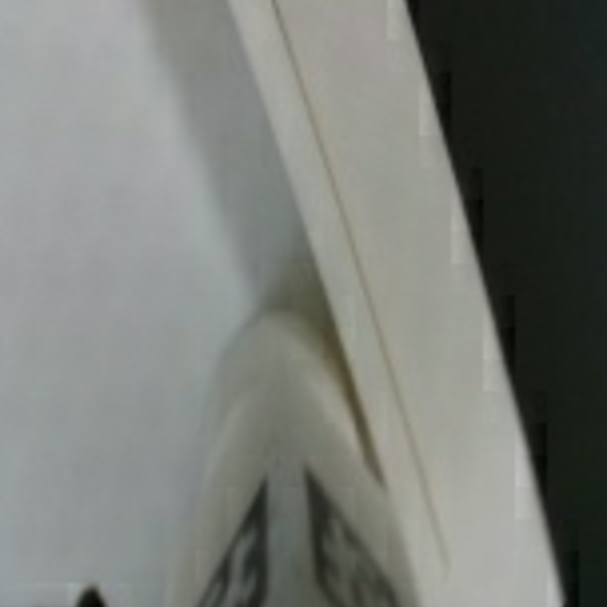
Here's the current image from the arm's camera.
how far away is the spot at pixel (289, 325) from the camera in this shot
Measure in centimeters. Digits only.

14.1

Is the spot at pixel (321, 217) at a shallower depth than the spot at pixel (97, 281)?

Yes

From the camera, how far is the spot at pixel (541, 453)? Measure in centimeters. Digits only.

16.2

